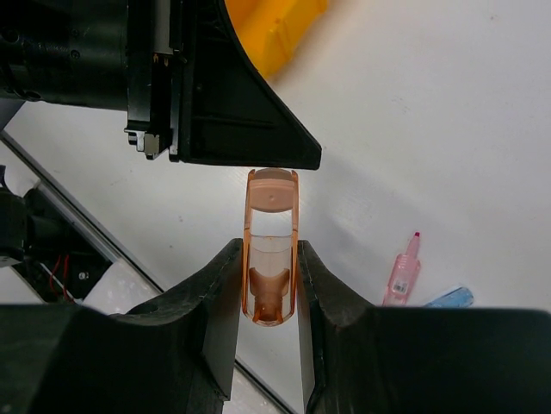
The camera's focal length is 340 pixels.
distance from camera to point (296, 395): 15.5 inches.
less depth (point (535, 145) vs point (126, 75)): Point (126, 75).
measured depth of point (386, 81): 17.9 inches.
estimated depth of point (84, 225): 19.7 inches.
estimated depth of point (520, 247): 14.8 inches.
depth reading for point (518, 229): 15.0 inches.
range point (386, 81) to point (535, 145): 7.6 inches.
